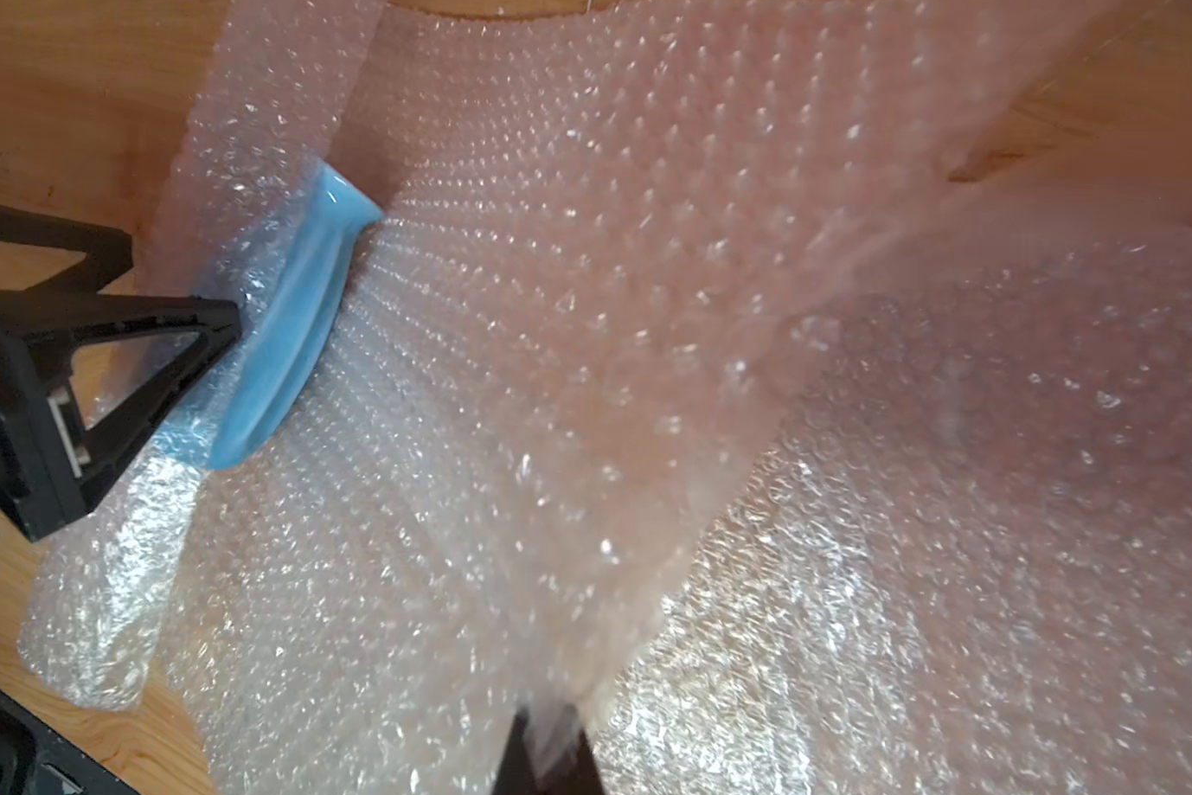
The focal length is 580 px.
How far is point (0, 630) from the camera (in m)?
0.331
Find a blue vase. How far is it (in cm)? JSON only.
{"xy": [313, 304], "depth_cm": 23.6}
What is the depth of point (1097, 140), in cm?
19.5
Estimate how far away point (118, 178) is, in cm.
31.9
